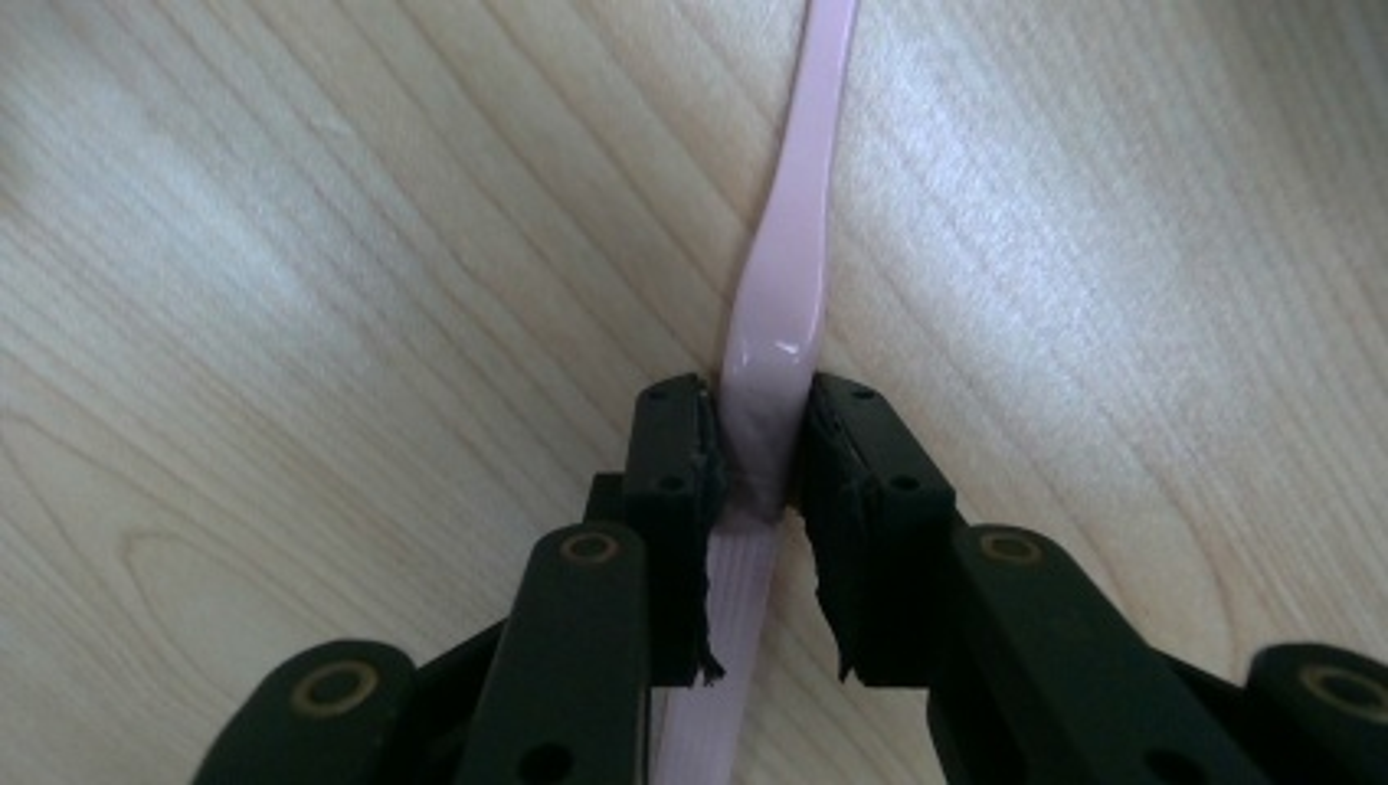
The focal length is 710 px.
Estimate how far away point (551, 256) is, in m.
0.102
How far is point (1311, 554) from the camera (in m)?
0.111
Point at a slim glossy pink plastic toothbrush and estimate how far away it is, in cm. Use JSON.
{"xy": [777, 309], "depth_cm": 8.8}
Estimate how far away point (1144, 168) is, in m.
0.095
